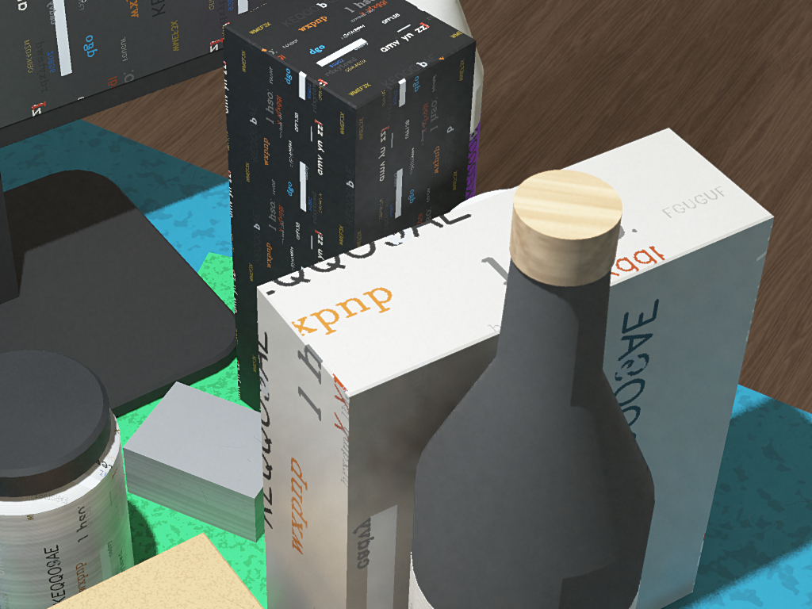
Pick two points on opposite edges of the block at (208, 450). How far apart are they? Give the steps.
Actual span ≈ 5.4 cm
Edges: (183, 514), (228, 401)
Span in the image = √((228 - 183)² + (514 - 401)²) = 122 px
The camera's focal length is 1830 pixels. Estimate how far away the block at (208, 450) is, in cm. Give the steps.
Depth = focal length · actual span / span in the image = 1830 · 5.4 / 122 = 81.0 cm
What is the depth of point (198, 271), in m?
0.928
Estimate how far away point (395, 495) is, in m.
0.618
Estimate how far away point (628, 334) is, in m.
0.637
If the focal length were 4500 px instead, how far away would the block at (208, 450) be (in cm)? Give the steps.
Depth = focal length · actual span / span in the image = 4500 · 5.4 / 122 = 199.2 cm
